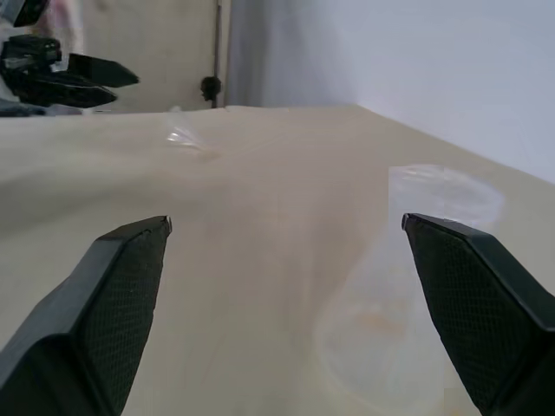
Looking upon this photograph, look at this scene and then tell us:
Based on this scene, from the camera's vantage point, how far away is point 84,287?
0.061m

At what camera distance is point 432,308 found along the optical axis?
0.086 metres

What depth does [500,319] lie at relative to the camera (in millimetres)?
62

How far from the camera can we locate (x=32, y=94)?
303 millimetres

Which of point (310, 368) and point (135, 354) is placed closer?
point (135, 354)

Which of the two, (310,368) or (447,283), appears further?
(310,368)

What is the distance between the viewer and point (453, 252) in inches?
2.98

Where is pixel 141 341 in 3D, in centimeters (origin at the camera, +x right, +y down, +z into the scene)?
(-3.0, 3.0, 7.8)

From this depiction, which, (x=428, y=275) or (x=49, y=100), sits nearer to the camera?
(x=428, y=275)

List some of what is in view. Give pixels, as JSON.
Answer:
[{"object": "funnel", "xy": [182, 135]}]

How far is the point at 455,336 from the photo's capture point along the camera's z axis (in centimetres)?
7.5

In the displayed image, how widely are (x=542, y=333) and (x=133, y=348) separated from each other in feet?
0.252

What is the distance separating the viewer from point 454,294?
0.246 feet

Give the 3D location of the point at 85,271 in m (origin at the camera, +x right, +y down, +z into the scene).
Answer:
(-0.035, 0.012, 0.064)

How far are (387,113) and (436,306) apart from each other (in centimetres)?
81.8

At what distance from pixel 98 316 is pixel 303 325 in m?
0.195

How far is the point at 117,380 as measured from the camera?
66 mm

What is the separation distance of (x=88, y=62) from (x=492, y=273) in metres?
0.360
